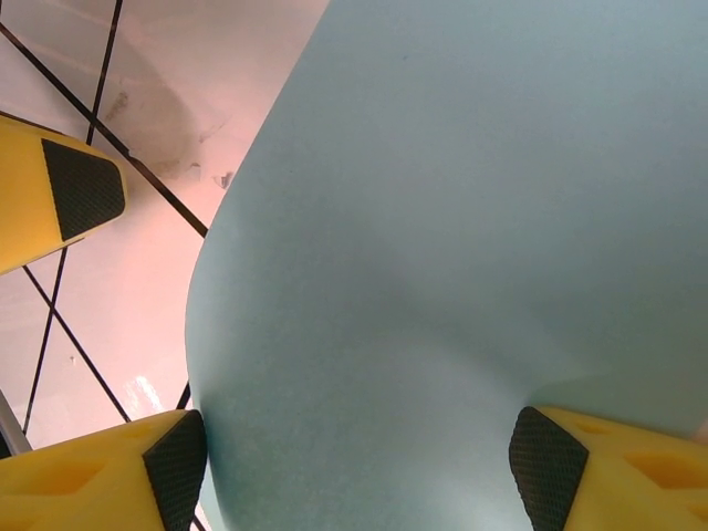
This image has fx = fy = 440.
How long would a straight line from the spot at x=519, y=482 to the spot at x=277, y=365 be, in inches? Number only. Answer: 2.7
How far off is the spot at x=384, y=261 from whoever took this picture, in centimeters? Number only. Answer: 10.6
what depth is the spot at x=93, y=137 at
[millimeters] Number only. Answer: 176
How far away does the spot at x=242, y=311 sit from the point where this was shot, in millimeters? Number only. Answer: 132
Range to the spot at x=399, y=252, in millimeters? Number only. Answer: 104
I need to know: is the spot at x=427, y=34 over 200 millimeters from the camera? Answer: No
